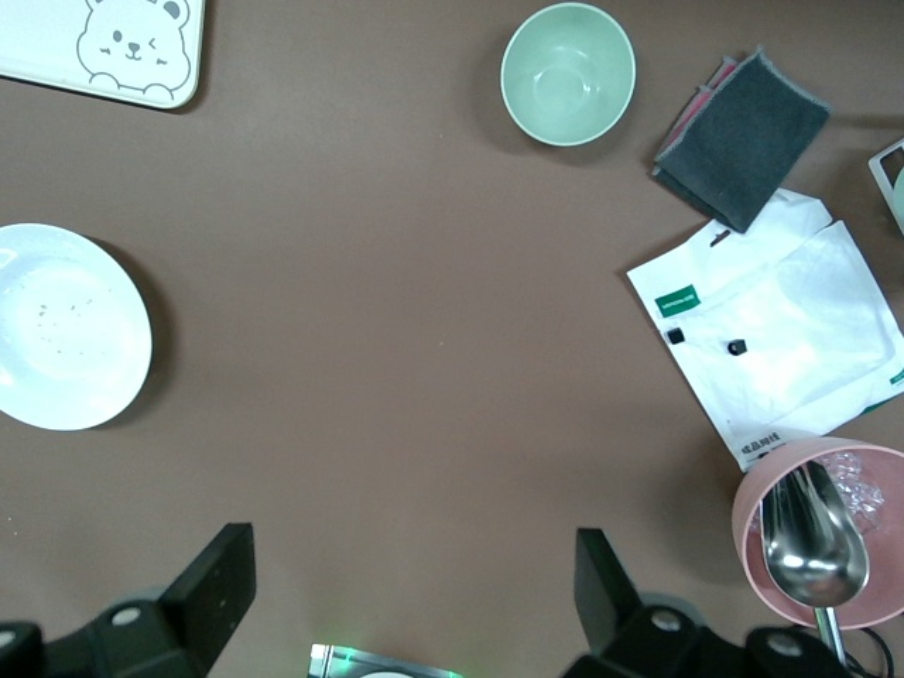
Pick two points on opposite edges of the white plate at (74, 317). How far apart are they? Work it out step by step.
Actual size ≈ 21.0 cm
Edges: (76, 235), (76, 428)
Size in pixels = 428 − 235 = 193 px
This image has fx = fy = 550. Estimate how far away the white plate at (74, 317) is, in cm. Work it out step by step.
Depth = focal length × actual size ÷ size in pixels = 550 × 21.0 ÷ 193 = 59.8 cm
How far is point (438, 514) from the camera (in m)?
0.633
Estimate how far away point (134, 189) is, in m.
0.572
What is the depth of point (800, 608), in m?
0.569
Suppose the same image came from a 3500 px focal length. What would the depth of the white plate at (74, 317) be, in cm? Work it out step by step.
Depth = focal length × actual size ÷ size in pixels = 3500 × 21.0 ÷ 193 = 380.8 cm
